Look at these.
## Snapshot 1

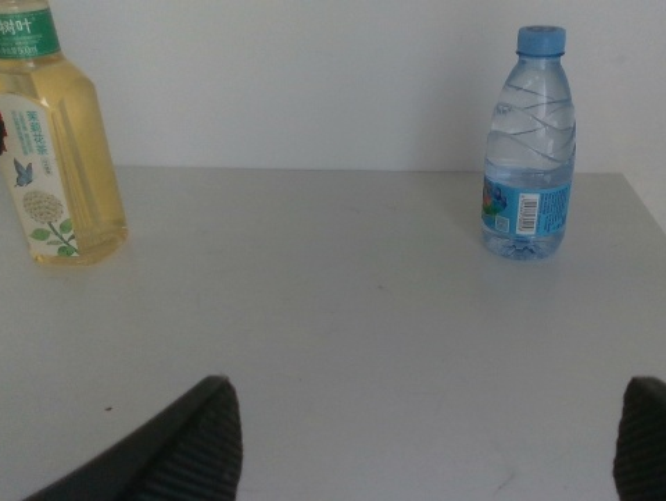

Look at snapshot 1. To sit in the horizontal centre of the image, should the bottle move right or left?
Left

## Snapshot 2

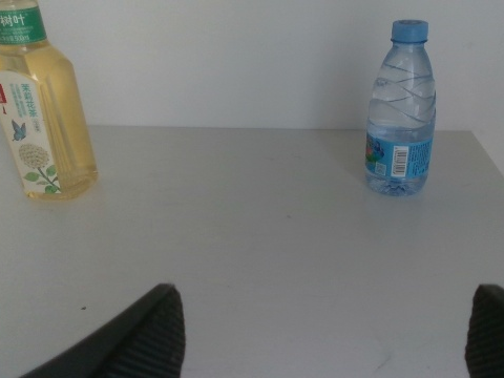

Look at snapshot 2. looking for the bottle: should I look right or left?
Left

